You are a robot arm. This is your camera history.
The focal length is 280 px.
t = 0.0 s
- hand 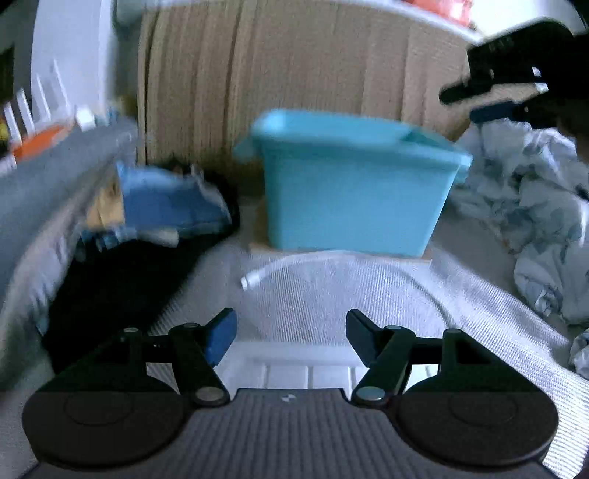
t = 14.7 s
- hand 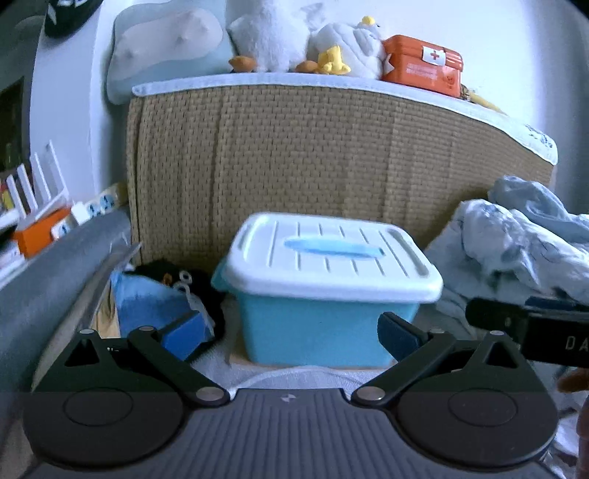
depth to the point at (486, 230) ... 353 millimetres
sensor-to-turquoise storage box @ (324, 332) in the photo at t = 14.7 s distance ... 330 millimetres
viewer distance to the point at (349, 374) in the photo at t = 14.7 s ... 358 millimetres
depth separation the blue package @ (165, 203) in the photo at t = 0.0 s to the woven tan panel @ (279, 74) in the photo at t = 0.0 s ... 73 millimetres
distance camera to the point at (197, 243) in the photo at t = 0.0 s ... 372 millimetres
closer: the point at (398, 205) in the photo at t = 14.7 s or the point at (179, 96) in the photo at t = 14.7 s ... the point at (179, 96) in the photo at t = 14.7 s
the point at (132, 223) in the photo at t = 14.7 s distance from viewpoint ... 501 millimetres
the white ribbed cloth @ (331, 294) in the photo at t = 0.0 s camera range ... 345 millimetres
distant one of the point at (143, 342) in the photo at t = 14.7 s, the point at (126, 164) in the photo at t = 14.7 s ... the point at (126, 164) in the photo at t = 14.7 s
